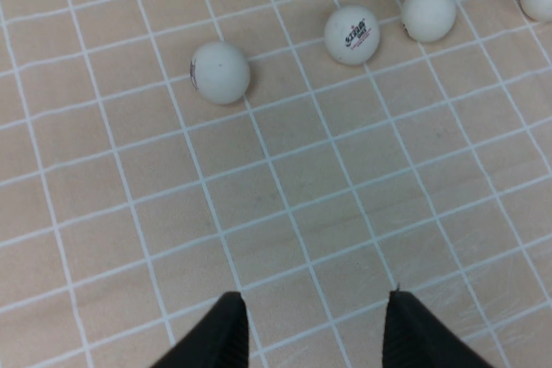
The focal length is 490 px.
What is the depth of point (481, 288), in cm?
33.3
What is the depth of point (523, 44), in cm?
39.7
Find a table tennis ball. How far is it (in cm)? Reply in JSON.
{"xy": [351, 34], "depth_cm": 34.1}
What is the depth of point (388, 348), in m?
0.11
